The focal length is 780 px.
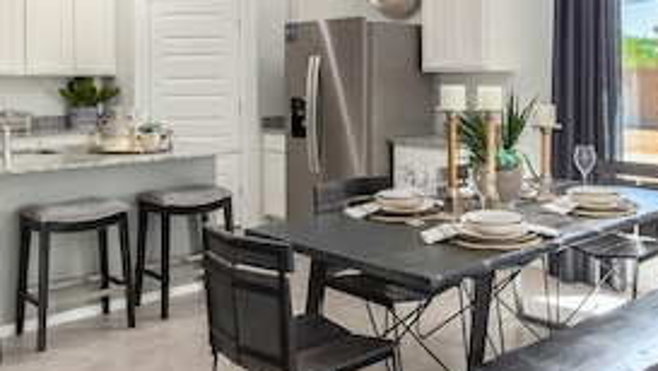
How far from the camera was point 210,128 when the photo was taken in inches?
262

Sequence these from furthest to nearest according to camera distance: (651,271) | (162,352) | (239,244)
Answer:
1. (651,271)
2. (162,352)
3. (239,244)

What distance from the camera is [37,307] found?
3.91 metres

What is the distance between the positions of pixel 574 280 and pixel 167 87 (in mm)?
3665

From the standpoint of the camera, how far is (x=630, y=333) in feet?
8.68

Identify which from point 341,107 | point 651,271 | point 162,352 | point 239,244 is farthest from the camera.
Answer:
point 341,107

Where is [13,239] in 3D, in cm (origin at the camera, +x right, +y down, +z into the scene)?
(-167, 29, 412)

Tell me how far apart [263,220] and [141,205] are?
2.52 metres

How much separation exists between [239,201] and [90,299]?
270 cm

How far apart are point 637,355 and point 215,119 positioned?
4763 millimetres

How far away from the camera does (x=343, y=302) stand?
4721 mm

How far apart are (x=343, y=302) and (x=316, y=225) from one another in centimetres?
182

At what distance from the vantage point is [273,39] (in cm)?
676

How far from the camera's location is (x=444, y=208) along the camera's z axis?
3243 mm

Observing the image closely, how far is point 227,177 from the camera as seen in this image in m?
6.70

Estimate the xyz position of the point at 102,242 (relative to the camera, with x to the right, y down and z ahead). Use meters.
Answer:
(-1.28, 0.32, 4.41)

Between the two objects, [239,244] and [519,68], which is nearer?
[239,244]

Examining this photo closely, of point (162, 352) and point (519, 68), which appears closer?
point (162, 352)

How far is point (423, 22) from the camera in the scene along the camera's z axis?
19.2ft

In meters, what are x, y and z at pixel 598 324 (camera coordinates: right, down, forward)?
(0.95, 0.49, 2.75)

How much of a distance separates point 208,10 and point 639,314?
15.5 feet

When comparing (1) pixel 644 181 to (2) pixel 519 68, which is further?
(2) pixel 519 68

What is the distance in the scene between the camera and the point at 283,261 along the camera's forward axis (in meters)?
2.21
